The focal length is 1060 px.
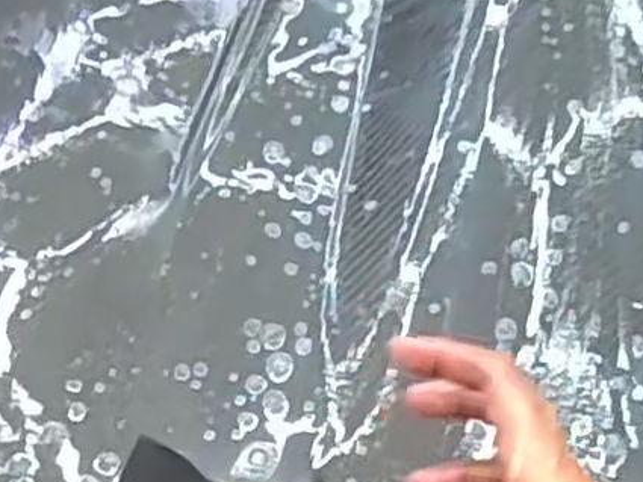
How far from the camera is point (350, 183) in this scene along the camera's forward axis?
1.854 ft

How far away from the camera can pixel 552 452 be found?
345mm

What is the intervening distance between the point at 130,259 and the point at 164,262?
0.058 ft

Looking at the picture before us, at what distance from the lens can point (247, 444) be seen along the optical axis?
1.633 ft

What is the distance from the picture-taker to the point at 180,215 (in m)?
0.570

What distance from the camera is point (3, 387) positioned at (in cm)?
53.1

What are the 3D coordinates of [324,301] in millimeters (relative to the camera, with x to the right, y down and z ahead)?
(2, 30, 524)

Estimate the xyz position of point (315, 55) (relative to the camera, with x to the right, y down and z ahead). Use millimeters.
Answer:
(-3, -106, 619)

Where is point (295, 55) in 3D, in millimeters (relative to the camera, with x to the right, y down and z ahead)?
(-14, -107, 622)

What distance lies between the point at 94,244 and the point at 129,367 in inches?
3.01

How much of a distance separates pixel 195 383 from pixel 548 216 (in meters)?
0.194

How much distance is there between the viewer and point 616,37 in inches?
22.16

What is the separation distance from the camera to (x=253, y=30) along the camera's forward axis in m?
0.645

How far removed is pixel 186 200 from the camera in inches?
22.61

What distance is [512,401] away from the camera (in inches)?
14.30
